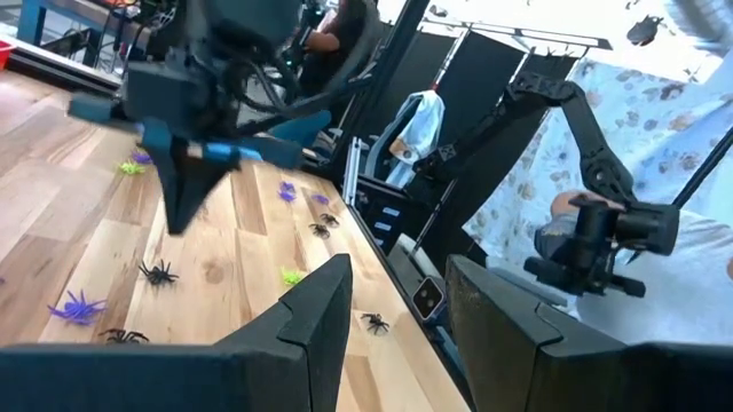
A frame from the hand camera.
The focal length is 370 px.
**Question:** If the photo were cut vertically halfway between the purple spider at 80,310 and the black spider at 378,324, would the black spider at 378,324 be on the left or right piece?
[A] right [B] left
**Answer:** A

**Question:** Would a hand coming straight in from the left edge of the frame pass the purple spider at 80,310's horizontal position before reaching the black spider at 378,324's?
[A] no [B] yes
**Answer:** B

